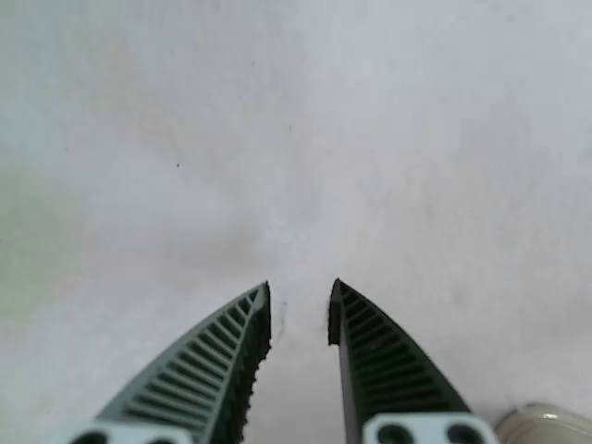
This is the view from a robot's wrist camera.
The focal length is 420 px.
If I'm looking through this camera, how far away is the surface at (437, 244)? Estimated at 17.2 cm.
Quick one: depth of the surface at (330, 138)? Looks like 15.4 cm.
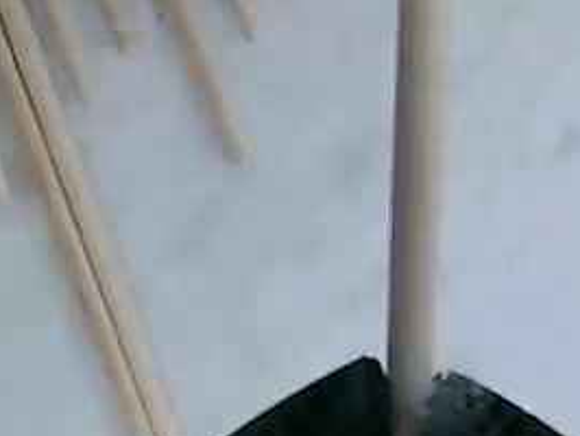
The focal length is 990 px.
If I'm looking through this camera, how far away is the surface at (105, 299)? Estimated at 24.5 cm.
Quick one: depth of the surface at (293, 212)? Looks like 26.0 cm.
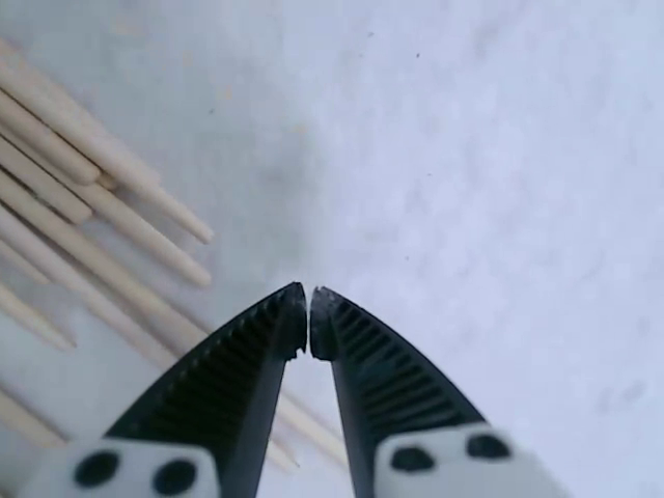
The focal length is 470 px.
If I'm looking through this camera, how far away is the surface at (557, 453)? Estimated at 18.9 cm.
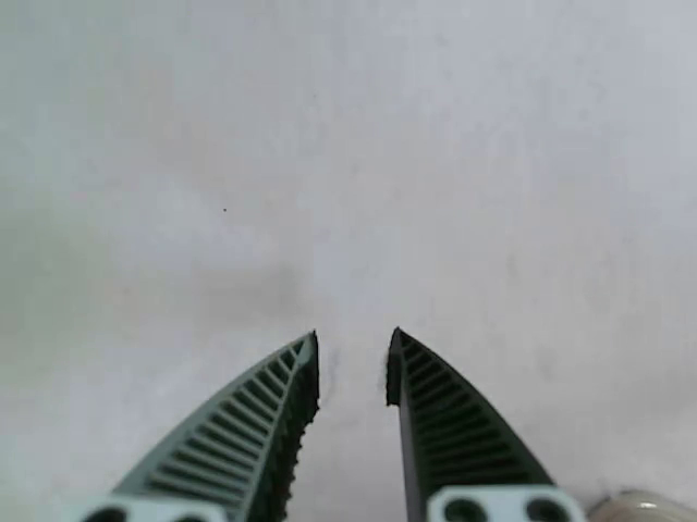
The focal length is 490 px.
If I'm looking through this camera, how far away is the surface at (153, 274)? Estimated at 16.3 cm.
